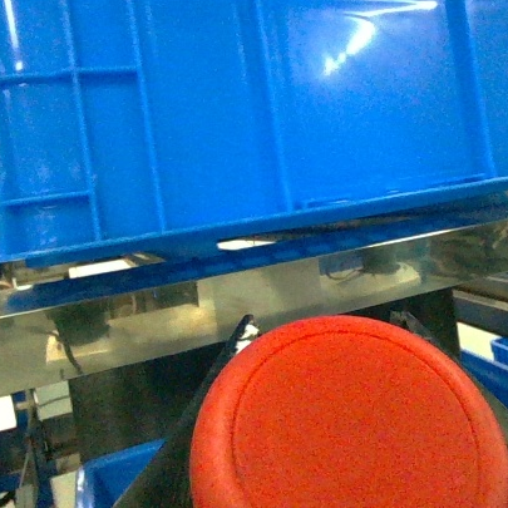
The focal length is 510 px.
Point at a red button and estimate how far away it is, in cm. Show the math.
Location: (351, 420)
Endpoints: (200, 412), (491, 412)
Size in the image = 491 − 200 = 291 px
Actual size ≈ 3.7 cm
Depth = focal length × actual size / size in the image = 510 × 3.7 / 291 = 6.5 cm
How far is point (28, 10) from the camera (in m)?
0.217
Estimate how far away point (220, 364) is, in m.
0.073
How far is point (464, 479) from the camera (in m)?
0.060
